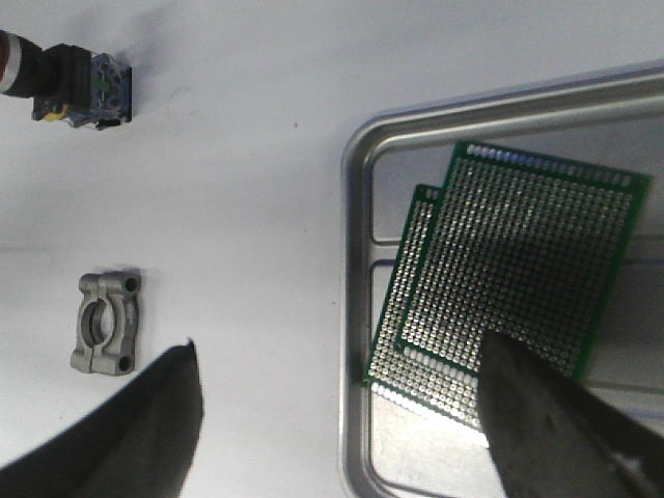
how far left-right is the tray at pixel (357, 311) relative to the hand
In mm, please.
Right by 8 mm.
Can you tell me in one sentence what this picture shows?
A gripper's blurry dark fingers hover over a pale table with a grey metal tray holding two green perforated circuit boards, while a grey clamp-like part and a small dark device sit to the left.
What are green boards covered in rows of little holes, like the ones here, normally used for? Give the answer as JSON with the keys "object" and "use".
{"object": "perforated circuit board", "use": "mounting and soldering electronic components to build prototype circuits"}
What forward distance along the gripper's pointing direction separates the fingertips from the tray at pixel (357, 311) in mm?
Approx. 80 mm.
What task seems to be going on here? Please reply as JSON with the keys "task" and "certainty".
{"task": "possibly picking up or sorting electronic and mechanical parts on a table", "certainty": "low"}
